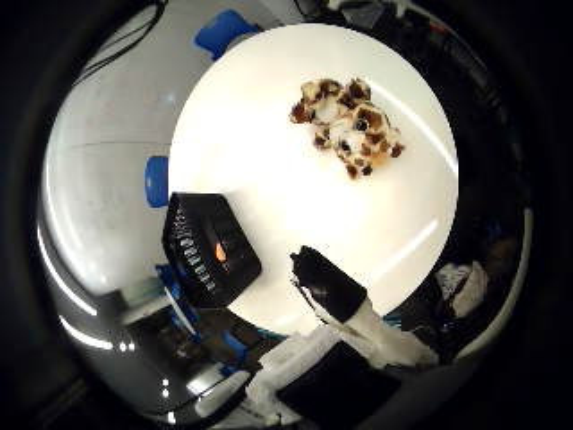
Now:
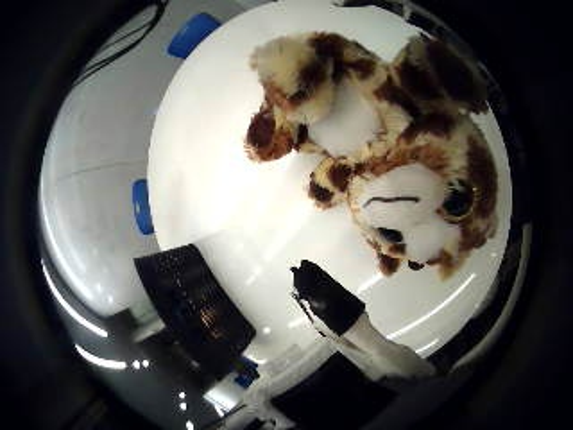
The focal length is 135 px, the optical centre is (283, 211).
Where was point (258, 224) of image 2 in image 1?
[282, 166]
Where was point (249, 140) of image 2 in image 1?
[293, 114]
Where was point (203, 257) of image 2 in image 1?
[228, 202]
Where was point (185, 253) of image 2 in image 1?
[216, 196]
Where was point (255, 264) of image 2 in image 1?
[275, 194]
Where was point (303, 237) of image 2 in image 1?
[309, 170]
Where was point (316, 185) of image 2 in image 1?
[317, 137]
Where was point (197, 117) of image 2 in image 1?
[241, 102]
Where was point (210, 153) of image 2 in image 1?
[252, 126]
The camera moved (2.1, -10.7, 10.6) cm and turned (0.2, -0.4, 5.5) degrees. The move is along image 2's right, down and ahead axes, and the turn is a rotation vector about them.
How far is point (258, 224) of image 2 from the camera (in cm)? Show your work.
In image 1: (282, 166)
Lens distortion: small
Corrected for the turn = (282, 166) rotated by (-0.2, 0.4, -5.5) degrees = (279, 167)
Shift in y = 167 - 224 = -57 px
Pixels from centre = 167 - 211 = -44 px
Depth = (focal length * move down - pixels from centre * move ahead) / shift = (135 * (-10.7) - (-44) * 10.6) / (-57) = (-1444.5 - (-466.4)) / (-57) = -978.1 / (-57) = 17.2 cm
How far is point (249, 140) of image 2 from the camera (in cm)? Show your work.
In image 1: (293, 114)
Lens distortion: too large to triangulate
Depth by eye ≈ 7.1 cm
